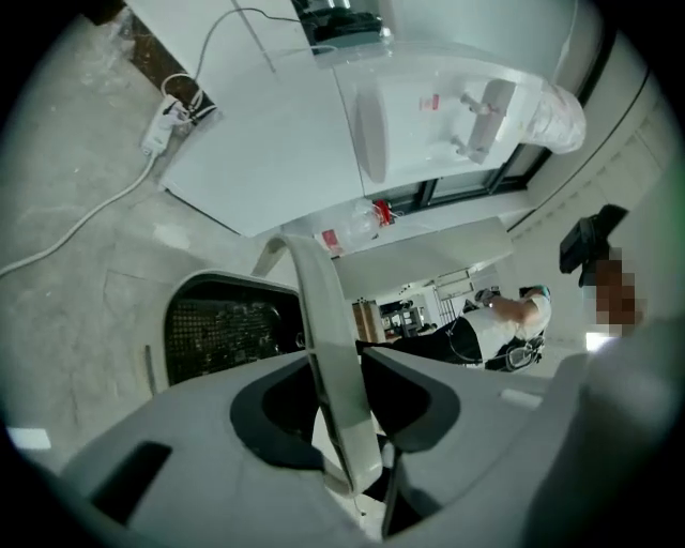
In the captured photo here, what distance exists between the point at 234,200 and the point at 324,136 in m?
0.241

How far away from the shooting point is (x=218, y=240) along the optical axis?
0.373m

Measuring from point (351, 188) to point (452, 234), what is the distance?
1.471 metres

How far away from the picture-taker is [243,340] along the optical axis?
217mm

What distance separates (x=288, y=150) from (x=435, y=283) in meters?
1.752

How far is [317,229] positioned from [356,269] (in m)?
0.898

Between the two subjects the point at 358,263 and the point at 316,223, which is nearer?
the point at 316,223

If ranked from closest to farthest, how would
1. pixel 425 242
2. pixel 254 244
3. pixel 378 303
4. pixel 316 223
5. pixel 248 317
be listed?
pixel 248 317 < pixel 254 244 < pixel 316 223 < pixel 425 242 < pixel 378 303

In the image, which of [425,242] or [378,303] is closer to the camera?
[425,242]

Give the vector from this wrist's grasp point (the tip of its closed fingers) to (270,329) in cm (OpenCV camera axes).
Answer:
(-14.7, 6.1, 17.3)

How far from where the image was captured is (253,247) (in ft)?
1.691

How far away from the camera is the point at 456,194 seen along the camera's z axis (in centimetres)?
140.4

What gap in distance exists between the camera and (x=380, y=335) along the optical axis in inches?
90.33

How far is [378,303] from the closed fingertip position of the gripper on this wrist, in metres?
2.340

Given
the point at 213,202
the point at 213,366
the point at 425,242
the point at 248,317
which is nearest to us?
the point at 213,366

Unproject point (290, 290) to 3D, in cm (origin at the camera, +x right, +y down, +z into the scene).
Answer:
(-9.2, 3.7, 27.3)

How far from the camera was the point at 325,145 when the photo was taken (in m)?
0.245

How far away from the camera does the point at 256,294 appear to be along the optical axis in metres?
0.225

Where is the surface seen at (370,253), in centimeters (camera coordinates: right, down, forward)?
(26.4, -15.8, 153.8)

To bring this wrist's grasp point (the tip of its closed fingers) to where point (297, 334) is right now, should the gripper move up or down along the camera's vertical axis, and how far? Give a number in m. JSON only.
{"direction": "down", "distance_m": 0.075}

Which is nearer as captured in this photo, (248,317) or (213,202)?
(248,317)

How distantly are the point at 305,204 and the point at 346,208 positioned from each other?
0.304 metres

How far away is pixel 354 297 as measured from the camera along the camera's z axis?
1501mm

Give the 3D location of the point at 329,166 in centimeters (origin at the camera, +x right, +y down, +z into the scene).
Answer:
(-2.9, -20.7, 29.3)

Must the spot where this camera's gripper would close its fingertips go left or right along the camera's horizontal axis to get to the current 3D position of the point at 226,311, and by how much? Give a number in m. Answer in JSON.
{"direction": "left", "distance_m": 0.177}

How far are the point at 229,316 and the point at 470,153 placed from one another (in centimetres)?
61.9

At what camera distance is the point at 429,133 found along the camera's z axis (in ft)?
0.854
